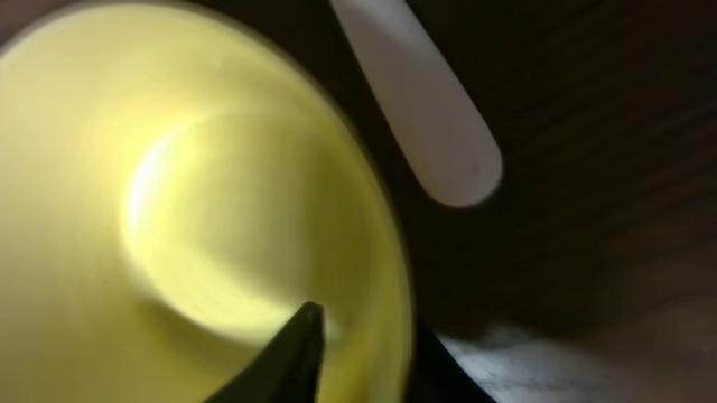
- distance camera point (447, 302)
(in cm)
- ~10.5 cm
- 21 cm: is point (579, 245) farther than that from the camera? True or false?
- false
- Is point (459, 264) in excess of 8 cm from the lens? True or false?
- true
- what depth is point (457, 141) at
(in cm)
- ~10.0 cm
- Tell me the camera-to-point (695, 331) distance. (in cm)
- ~9.0 cm
